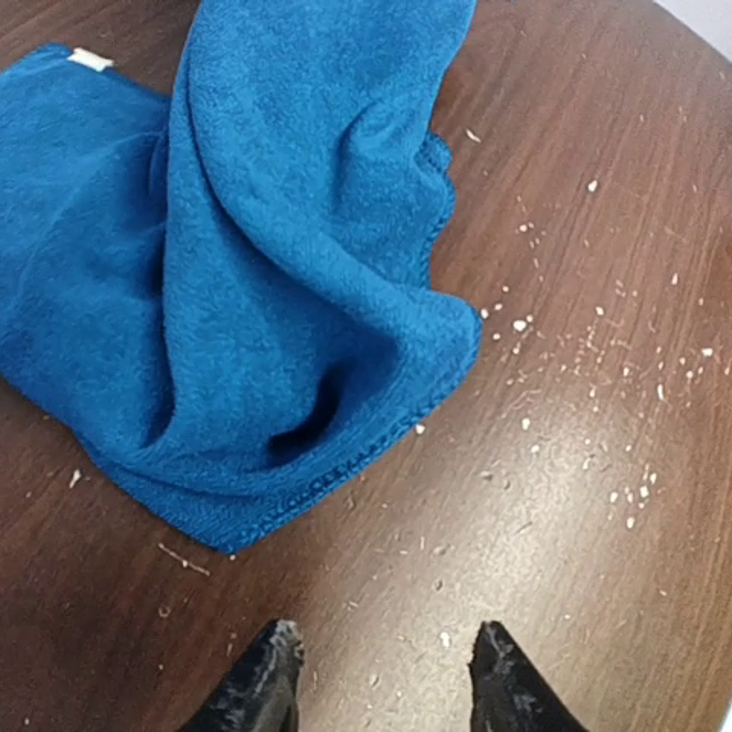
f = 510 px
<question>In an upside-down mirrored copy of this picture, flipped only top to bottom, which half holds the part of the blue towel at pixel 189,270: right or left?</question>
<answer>left</answer>
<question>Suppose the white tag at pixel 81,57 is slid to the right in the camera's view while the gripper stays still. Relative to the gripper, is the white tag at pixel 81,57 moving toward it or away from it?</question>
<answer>toward it</answer>
